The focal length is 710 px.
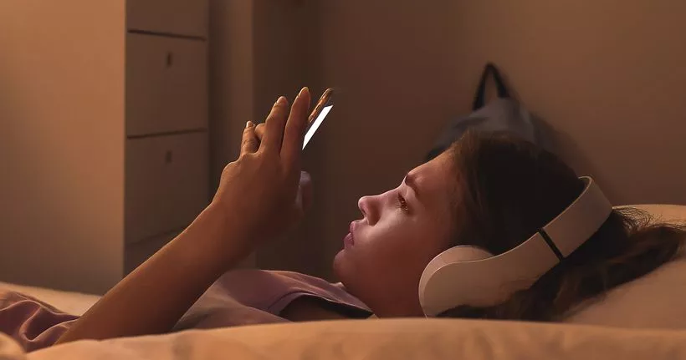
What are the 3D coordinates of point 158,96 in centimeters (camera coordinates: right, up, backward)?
(-38, 17, -148)

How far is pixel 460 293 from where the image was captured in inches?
28.5

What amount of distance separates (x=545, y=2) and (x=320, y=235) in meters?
0.88

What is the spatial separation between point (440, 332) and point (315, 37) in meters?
1.70

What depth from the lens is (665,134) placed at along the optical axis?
5.73 feet

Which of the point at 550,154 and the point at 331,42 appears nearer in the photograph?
the point at 550,154

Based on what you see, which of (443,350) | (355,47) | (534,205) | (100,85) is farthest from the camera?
(355,47)

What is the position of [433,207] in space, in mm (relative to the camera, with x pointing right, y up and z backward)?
(103, -31, -805)

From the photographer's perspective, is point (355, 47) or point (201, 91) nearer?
point (201, 91)

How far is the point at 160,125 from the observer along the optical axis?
150 cm

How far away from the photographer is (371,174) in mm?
2010

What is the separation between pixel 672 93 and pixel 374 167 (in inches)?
30.8

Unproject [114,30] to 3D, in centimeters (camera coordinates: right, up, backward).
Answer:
(-44, 29, -138)

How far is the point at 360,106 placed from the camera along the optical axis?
2004mm

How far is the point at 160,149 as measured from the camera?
151cm

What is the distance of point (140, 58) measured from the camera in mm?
1417

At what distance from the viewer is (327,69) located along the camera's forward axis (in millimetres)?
2020

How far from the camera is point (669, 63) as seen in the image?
173 cm

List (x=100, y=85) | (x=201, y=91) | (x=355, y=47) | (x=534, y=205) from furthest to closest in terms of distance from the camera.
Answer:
(x=355, y=47), (x=201, y=91), (x=100, y=85), (x=534, y=205)

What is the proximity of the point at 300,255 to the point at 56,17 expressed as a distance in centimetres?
91

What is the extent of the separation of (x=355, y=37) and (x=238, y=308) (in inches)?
52.3

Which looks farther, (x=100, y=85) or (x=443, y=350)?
(x=100, y=85)

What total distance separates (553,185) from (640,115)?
112 cm
